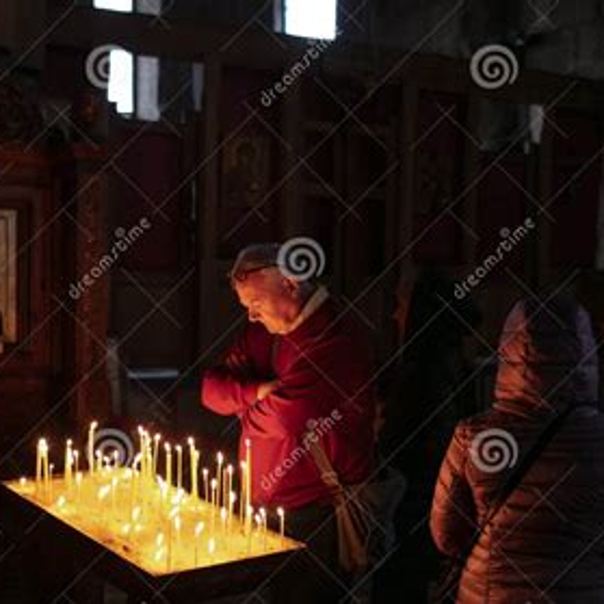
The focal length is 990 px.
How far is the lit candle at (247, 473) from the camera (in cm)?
407.0
